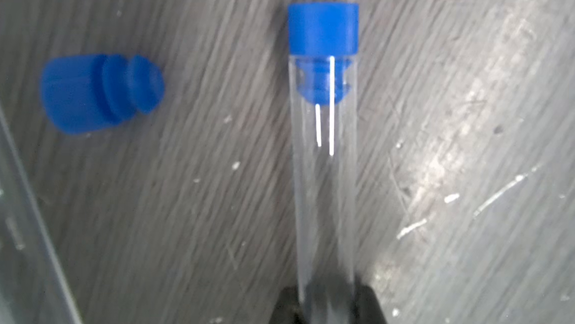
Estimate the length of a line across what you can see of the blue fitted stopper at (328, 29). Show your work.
Actual size: about 1.5 cm
Edges: (289, 29), (357, 29)
Size in the image = 357 - 289 = 68 px
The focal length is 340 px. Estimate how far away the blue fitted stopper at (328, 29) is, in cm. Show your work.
Distance = focal length * actual size / size in the image = 340 * 1.5 / 68 = 7.5 cm
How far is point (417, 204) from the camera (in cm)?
9.1
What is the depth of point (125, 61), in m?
0.074
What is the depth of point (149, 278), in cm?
9.4
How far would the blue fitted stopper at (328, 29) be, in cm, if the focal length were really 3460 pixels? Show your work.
Distance = focal length * actual size / size in the image = 3460 * 1.5 / 68 = 76.3 cm
